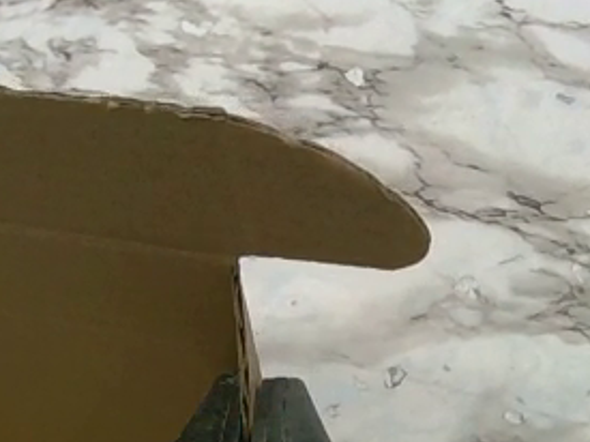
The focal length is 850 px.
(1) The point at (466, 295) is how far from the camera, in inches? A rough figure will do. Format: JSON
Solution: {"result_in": 12}
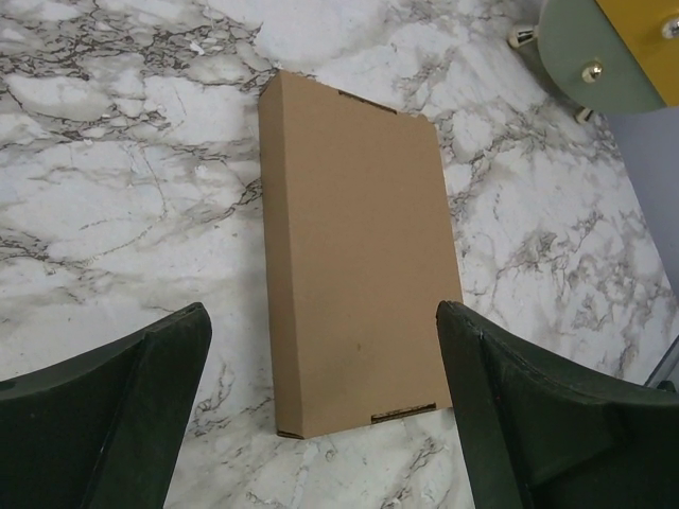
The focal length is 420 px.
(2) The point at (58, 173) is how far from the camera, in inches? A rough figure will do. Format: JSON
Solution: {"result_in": 7}
